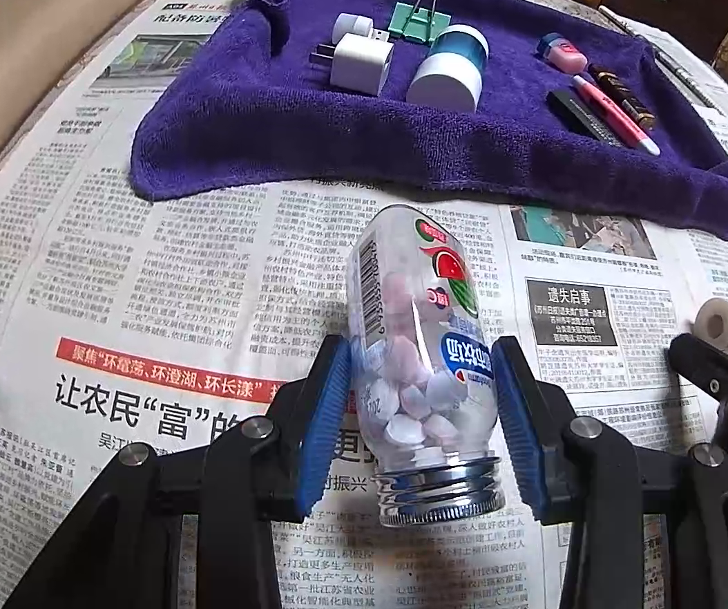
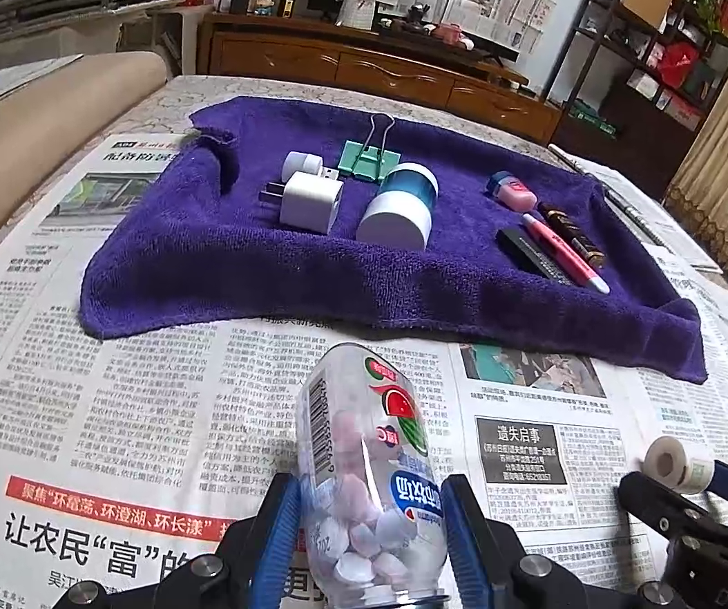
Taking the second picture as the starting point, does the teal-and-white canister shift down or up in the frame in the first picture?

up

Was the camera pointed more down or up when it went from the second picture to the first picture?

down

